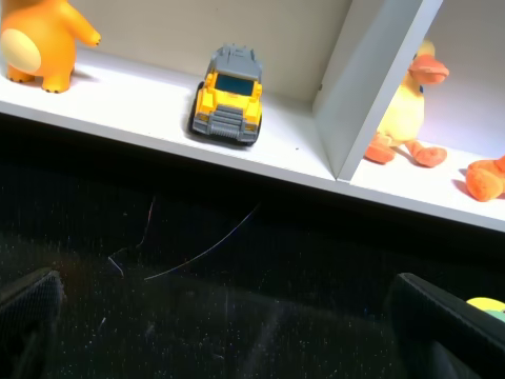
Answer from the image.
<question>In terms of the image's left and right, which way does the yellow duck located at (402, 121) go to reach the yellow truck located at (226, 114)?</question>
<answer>Left</answer>
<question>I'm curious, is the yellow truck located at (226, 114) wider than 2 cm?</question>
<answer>Yes</answer>
